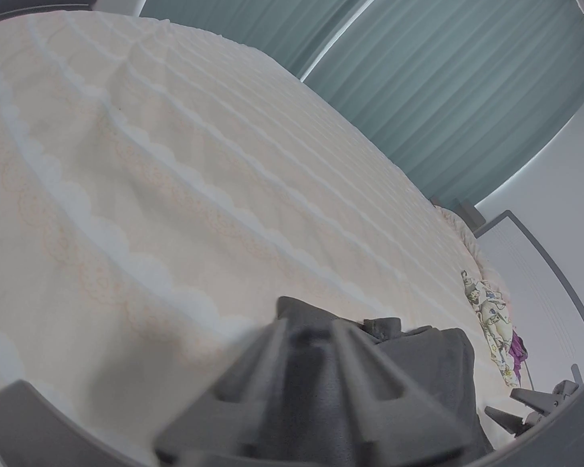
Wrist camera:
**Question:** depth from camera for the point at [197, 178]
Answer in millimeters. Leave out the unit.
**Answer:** 147

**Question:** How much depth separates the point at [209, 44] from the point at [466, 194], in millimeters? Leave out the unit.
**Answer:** 1014

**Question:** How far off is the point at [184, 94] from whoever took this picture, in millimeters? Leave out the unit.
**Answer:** 201

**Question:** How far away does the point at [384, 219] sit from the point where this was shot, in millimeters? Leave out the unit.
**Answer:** 357

